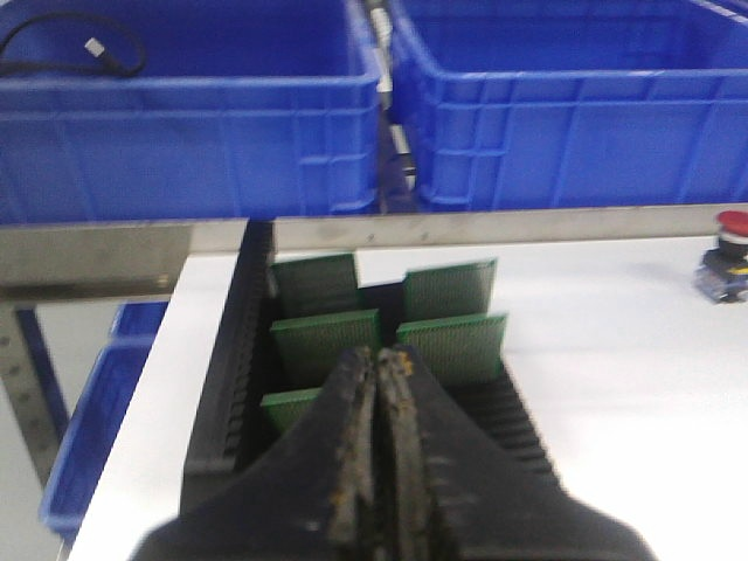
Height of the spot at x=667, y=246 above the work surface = 0.0 centimetres.
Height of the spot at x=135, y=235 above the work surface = 2.4 centimetres.
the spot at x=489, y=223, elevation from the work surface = 2.2 centimetres.
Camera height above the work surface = 28.0 centimetres.
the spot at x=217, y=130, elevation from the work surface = 12.9 centimetres.
